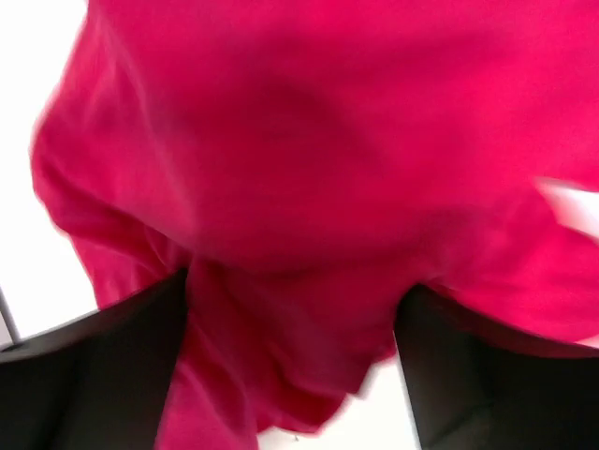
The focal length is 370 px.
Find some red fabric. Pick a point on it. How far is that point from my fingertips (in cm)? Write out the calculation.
Where the fingertips would meet: pixel (288, 275), depth ≈ 14.9 cm
Red fabric: pixel (323, 155), depth ≈ 11.1 cm
Ahead = object depth - fingertip depth = 11.1 - 14.9 = -3.8 cm
Right of the fingertips ≈ 1.2 cm
Down from the fingertips ≈ -4.1 cm
Straight-line distance = √(ahead² + right² + down²) = √((-3.8)² + 1.2² + (-4.1)²) = 5.7 cm
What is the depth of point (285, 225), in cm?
11.3
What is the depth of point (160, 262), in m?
0.138
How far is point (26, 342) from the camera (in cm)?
8.1
